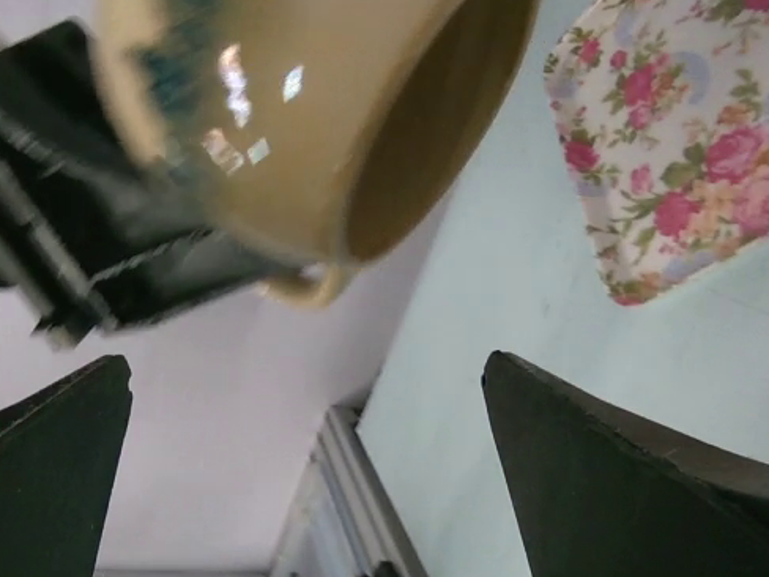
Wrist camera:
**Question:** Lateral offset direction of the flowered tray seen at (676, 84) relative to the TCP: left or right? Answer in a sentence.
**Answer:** Horizontally, the flowered tray is offset from the gripper to the right.

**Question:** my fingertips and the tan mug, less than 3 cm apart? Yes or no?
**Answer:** No.

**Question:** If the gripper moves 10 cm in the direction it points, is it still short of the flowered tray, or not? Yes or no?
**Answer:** Yes.

